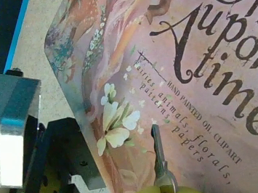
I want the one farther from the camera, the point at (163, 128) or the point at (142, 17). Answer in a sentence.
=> Comparing the point at (163, 128) with the point at (142, 17), the object at greater depth is the point at (142, 17).
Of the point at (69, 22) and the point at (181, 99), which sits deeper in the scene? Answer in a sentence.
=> In this photo, of the point at (69, 22) and the point at (181, 99), the more distant one is the point at (69, 22).
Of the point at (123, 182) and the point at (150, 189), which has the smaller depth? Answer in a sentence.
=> Out of the point at (123, 182) and the point at (150, 189), closest to the camera is the point at (150, 189).
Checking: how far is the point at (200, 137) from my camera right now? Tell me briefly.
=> The point at (200, 137) is at a depth of 3.9 inches.
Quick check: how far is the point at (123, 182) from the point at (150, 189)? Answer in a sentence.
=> The point at (150, 189) lies at a distance from the point at (123, 182) of about 1.6 inches.
